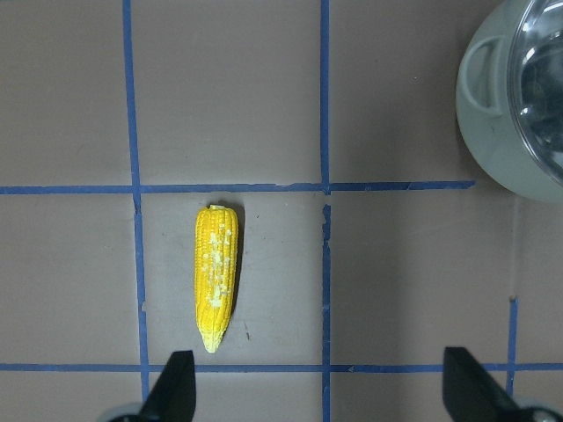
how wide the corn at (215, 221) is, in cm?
about 4.8 cm
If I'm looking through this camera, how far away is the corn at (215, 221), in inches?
about 18.9 in
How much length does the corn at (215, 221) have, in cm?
about 18.6 cm
